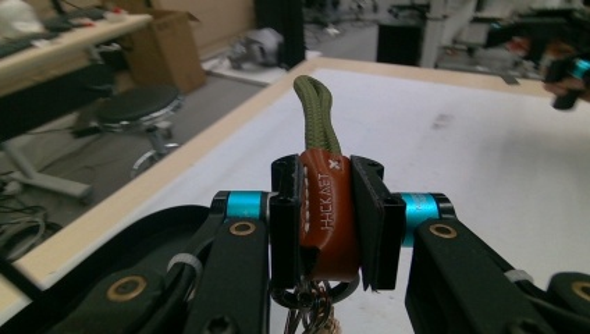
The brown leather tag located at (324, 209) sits 0.091 metres from the camera.
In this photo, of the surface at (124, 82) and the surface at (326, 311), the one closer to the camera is the surface at (326, 311).
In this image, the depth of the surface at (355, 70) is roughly 0.698 metres.
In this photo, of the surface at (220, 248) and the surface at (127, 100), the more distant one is the surface at (127, 100).
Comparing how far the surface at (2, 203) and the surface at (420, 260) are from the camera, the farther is the surface at (2, 203).
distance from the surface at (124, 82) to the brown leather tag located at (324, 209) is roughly 2.600 metres
